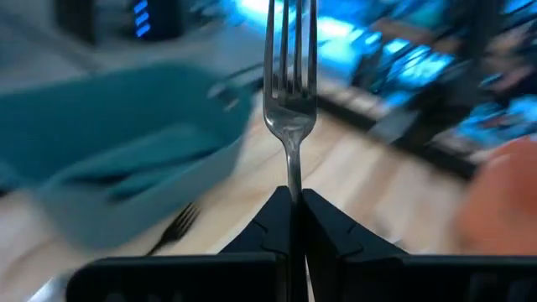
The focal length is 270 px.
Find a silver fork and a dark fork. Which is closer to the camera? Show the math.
Silver fork: pixel (289, 103), depth ≈ 10.9 cm
Dark fork: pixel (174, 233), depth ≈ 31.5 cm
Comparison: 10.9 < 31.5
Answer: silver fork
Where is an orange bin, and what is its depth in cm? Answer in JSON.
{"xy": [497, 218], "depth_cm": 32.4}
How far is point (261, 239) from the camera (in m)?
0.07
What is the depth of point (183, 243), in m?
0.31
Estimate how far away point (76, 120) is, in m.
0.34
